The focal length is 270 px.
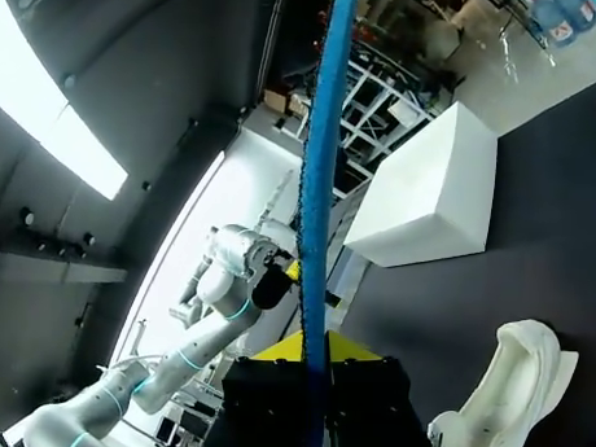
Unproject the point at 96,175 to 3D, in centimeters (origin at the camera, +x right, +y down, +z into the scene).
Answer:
(-157.2, -38.1, 167.0)

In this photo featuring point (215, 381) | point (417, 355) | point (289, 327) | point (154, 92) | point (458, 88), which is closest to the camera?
point (417, 355)

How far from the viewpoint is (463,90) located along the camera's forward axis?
100.72 inches

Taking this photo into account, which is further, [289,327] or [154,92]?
[154,92]

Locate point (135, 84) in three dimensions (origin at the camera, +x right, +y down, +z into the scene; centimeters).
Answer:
(-197.8, -166.5, 253.8)

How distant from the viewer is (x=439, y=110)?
2.766m

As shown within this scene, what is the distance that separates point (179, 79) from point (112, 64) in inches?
56.97

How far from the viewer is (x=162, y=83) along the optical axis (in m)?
3.036

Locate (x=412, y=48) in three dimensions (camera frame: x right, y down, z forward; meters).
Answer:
(1.938, -3.102, 3.749)

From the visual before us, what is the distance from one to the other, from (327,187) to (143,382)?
79.3 cm

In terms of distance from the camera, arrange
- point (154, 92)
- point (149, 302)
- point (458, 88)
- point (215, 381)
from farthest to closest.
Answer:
point (149, 302)
point (215, 381)
point (154, 92)
point (458, 88)

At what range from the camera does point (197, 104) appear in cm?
431.7

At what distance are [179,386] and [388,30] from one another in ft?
18.150

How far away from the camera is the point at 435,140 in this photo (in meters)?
0.506

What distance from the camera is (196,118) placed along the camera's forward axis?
463.5 centimetres

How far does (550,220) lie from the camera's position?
0.284m

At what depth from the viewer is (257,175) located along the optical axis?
4923mm

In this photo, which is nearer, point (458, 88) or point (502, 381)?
point (502, 381)

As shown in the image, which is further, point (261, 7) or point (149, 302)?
point (149, 302)

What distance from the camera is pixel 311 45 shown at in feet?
9.695

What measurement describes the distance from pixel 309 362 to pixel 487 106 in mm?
2777

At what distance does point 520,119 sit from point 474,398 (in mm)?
2129

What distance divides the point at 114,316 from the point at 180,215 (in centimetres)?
230.7
